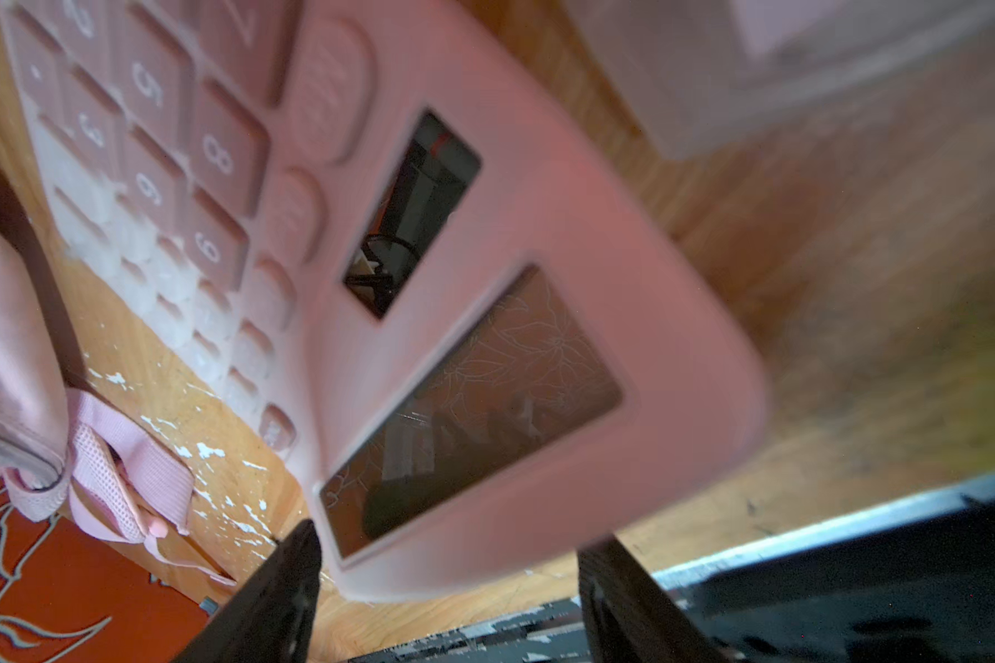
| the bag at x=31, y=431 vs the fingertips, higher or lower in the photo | Higher. |
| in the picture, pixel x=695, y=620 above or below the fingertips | Below. |
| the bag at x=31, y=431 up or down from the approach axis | Down. |
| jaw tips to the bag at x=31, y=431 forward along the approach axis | 0.079 m. |
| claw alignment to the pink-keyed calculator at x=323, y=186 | Left by 0.019 m, then up by 0.079 m. |
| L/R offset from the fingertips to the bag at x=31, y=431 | Left by 0.201 m. |
